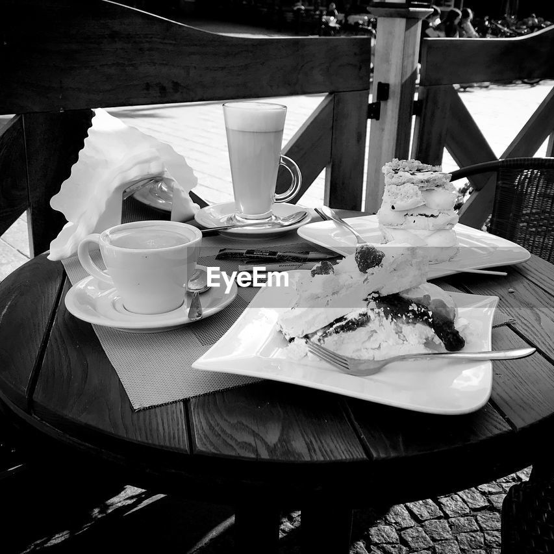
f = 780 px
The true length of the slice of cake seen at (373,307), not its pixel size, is 15.3 centimetres.
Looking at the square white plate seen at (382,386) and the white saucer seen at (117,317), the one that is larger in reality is the square white plate.
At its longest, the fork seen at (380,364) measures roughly 18.9 centimetres.
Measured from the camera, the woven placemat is 71.8 centimetres away.
